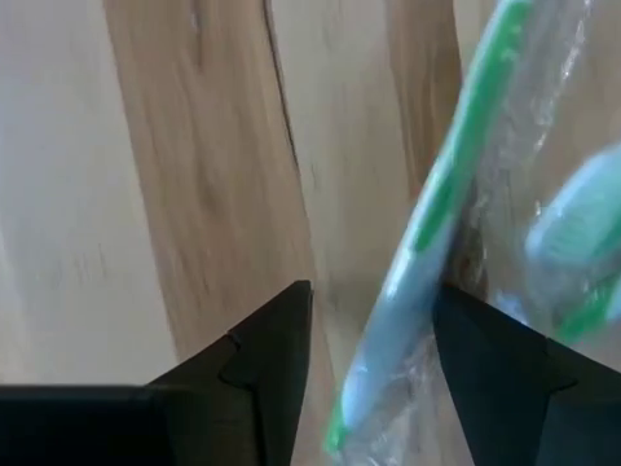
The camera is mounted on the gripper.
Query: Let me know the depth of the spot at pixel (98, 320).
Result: ~118 mm
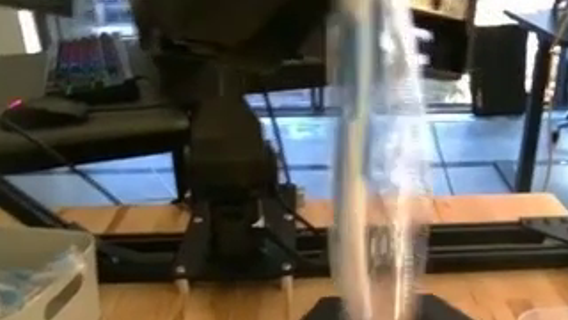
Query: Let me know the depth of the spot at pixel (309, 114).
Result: ~3731 mm
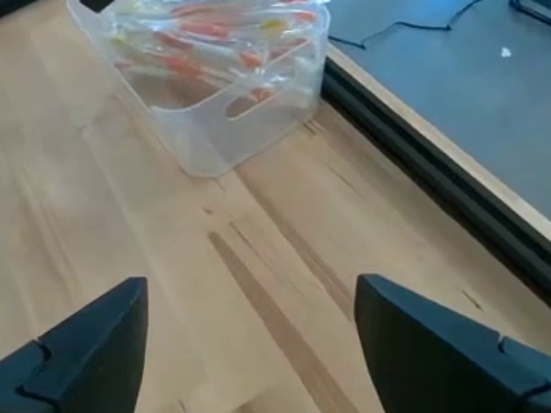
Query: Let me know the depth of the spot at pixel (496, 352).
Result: ~73 mm
